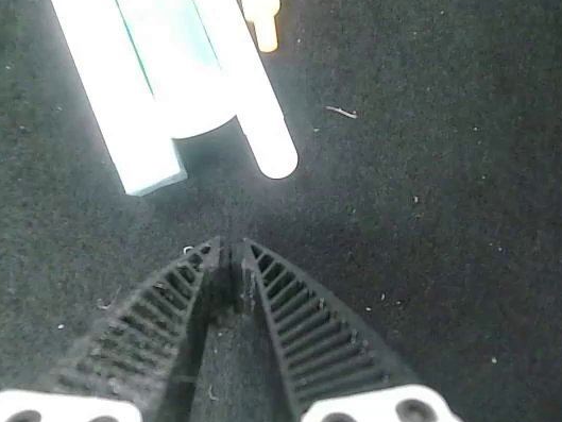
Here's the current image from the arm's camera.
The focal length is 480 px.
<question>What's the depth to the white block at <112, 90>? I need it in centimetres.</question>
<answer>Close to 15.0 cm.</answer>
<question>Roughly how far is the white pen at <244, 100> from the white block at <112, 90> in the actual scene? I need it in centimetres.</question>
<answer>roughly 4.2 cm</answer>
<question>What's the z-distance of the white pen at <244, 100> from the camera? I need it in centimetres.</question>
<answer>Close to 14.7 cm.</answer>
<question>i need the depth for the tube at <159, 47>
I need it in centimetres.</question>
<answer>About 15.0 cm.</answer>
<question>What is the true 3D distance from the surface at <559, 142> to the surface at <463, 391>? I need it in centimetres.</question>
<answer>I get 8.9 cm.</answer>
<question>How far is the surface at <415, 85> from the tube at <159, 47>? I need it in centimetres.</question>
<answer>Roughly 8.6 cm in a straight line.</answer>
